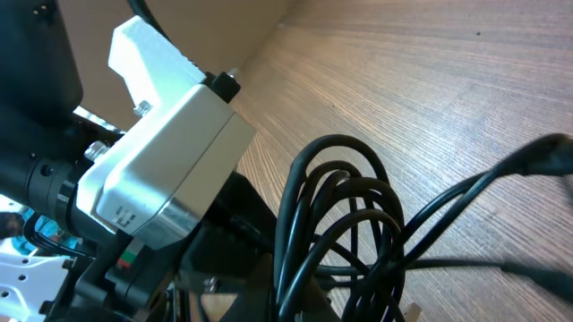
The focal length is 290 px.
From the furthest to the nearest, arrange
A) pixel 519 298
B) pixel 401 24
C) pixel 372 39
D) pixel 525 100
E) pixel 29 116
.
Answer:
pixel 372 39
pixel 401 24
pixel 525 100
pixel 519 298
pixel 29 116

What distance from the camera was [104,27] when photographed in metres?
0.667

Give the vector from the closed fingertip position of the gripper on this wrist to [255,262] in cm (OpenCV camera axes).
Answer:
(-1.3, 1.3, 4.1)

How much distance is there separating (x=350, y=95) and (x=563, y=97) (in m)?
0.226

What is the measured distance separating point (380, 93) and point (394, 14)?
0.154 meters

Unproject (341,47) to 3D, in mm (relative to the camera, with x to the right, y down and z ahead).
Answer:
(98, -189, 486)

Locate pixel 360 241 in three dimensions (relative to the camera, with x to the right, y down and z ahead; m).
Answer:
(0.074, 0.078, 0.281)

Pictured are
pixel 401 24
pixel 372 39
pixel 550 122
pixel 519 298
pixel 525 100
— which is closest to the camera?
pixel 519 298

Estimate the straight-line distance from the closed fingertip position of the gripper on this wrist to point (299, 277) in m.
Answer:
0.025

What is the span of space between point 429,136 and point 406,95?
70 mm

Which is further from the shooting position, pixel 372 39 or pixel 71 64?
pixel 372 39

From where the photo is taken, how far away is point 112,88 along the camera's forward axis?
2.403 feet

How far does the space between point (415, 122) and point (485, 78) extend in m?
0.072

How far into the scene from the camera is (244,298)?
6.3cm

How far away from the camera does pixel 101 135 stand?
158 millimetres

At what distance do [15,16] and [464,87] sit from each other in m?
0.330

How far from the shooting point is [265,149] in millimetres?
497

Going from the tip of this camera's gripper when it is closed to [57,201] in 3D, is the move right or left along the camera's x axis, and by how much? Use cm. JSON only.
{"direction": "left", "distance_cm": 10.5}

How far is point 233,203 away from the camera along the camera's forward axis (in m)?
0.138

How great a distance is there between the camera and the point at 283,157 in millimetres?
447

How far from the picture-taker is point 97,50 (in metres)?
0.684

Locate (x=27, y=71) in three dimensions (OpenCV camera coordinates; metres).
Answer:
(-0.104, -0.036, 0.116)

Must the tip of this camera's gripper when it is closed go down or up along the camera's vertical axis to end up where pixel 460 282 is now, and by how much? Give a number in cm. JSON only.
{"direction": "down", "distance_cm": 5.3}

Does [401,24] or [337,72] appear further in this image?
[337,72]

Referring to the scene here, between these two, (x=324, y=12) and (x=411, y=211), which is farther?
(x=324, y=12)

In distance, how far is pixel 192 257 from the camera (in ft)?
0.400

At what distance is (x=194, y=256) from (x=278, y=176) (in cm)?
31.0
